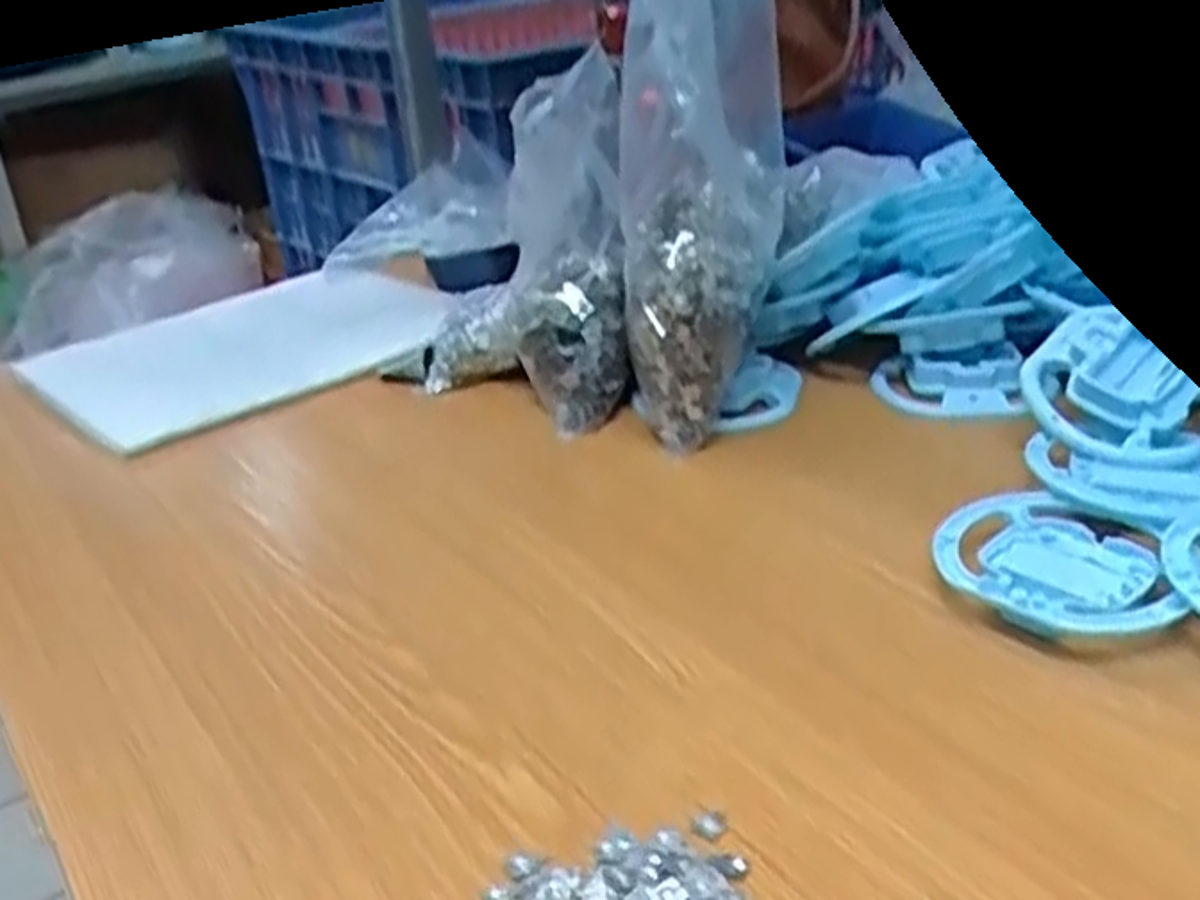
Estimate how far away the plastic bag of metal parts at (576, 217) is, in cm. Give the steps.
Endpoints: (559, 75), (574, 436)
Actual size ≈ 21.2 cm
Apparent size = √((574 − 559)² + (436 − 75)²) = 361 px
Focal length ≈ 1210 px
Distance from the camera = focal length × actual size / apparent size = 1210 × 21.2 / 361 = 71.1 cm
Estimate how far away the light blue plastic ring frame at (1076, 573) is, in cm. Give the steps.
Endpoints: (954, 512), (1161, 629)
Actual size ≈ 10.2 cm
Apparent size = √((1161 − 954)² + (629 − 512)²) = 238 px
Distance from the camera = focal length × actual size / apparent size = 1210 × 10.2 / 238 = 51.9 cm
